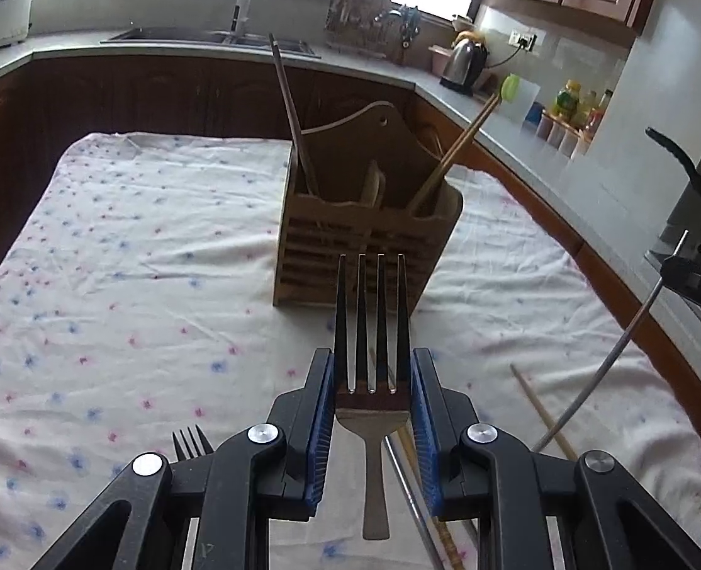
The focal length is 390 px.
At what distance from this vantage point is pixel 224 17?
1.40m

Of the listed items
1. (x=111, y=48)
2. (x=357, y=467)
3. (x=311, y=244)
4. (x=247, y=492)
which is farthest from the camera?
(x=111, y=48)

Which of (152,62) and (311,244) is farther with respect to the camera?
(152,62)

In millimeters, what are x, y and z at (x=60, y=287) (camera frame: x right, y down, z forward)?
(-294, 8, 317)

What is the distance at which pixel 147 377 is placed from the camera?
11.31 inches

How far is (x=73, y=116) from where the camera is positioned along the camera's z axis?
3.490 feet

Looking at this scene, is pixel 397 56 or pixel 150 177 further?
pixel 397 56

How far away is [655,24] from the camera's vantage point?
653mm

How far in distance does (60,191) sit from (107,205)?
90mm

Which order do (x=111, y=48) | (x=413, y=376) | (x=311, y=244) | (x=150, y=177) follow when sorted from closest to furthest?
(x=413, y=376) → (x=311, y=244) → (x=150, y=177) → (x=111, y=48)

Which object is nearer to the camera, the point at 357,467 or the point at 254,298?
the point at 357,467

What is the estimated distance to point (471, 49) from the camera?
1.36 m

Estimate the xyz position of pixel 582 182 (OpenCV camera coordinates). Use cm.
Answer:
(64.4, -27.8, 92.7)

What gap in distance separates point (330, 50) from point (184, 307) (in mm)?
1459

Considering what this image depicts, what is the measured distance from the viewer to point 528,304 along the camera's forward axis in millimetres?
503

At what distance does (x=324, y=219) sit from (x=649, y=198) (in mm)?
949

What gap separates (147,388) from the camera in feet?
0.92

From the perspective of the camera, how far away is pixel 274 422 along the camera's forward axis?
8.9cm

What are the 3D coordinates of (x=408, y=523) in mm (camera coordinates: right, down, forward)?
(41, 179, 252)

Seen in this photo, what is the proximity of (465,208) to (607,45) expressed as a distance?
48.61 inches

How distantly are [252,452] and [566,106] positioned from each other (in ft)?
5.39

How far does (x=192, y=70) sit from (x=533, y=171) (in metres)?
1.11

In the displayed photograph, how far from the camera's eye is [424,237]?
35.6 centimetres
